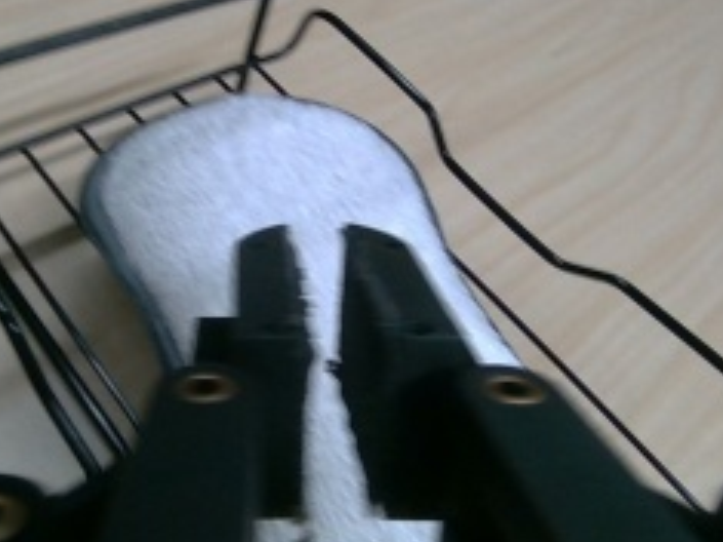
Of the two, the point at (659, 93) and the point at (579, 337), which one is farther back? -> The point at (659, 93)
The point at (712, 238) vs the point at (16, 158): how much deeper into the scene is the first? Give it in millimetres. -> 112 mm
Please tell me the depth of the point at (66, 337) as seen from the camera. Give it in millimetres. -> 183 mm
What's the range from the camera to the point at (32, 318)? Give it in millimetres. -> 182 mm
Determine the distance from the point at (579, 337) to the point at (66, 337). Give it in millimetres. -> 178 mm
the depth at the point at (499, 167)? Give it in millimetres. -> 294 mm
What's the as-the-crow-flies distance from the point at (659, 93) to the point at (32, 318)? Give it in millimetres. -> 335 mm
